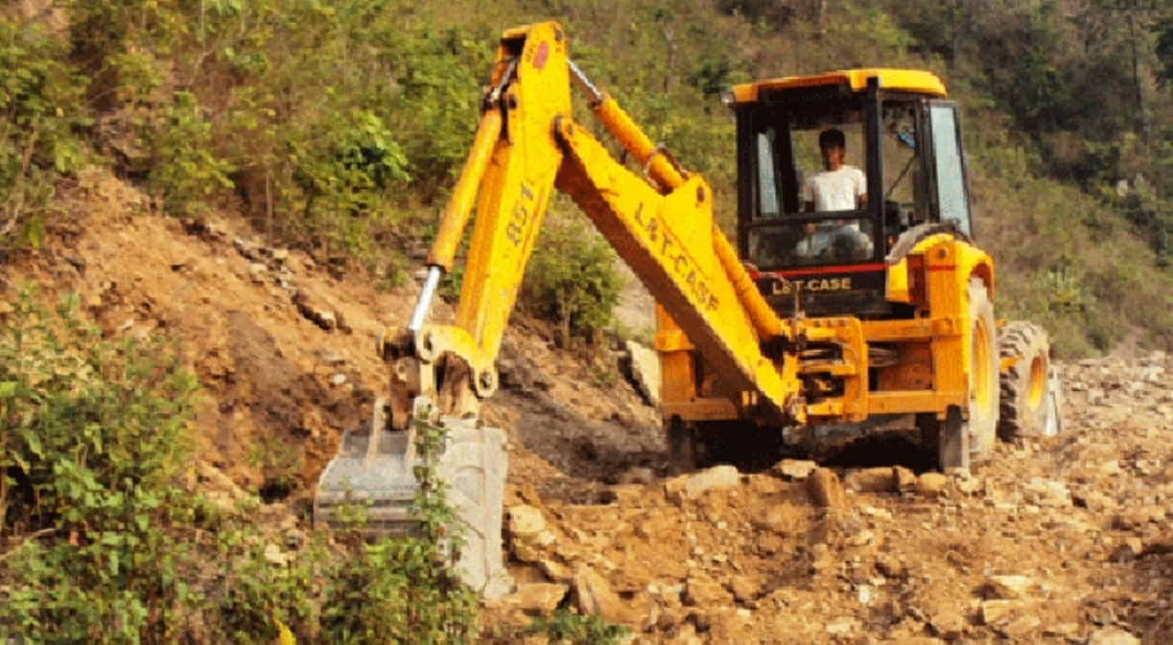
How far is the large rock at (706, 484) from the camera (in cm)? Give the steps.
Edges: (665, 493), (741, 474)
Real span ≈ 39.3 cm
Span in pixels = √((741 - 665)² + (493 - 474)²) = 78 px
Focal length ≈ 1770 px
Depth = focal length × real span / span in pixels = 1770 × 39.3 / 78 = 891.8 cm
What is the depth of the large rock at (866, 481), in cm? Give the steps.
Edges: (844, 480), (895, 480)
Real span ≈ 26.3 cm
Span in pixels = 895 - 844 = 51 px
Depth = focal length × real span / span in pixels = 1770 × 26.3 / 51 = 912.8 cm
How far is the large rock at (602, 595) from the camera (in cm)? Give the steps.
Edges: (578, 564), (629, 624)
Real span ≈ 31.8 cm
Span in pixels = √((629 - 578)² + (624 - 564)²) = 79 px
Depth = focal length × real span / span in pixels = 1770 × 31.8 / 79 = 712.5 cm
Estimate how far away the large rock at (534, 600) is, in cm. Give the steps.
Edges: (507, 598), (564, 598)
Real span ≈ 22.5 cm
Span in pixels = 564 - 507 = 57 px
Depth = focal length × real span / span in pixels = 1770 × 22.5 / 57 = 698.7 cm
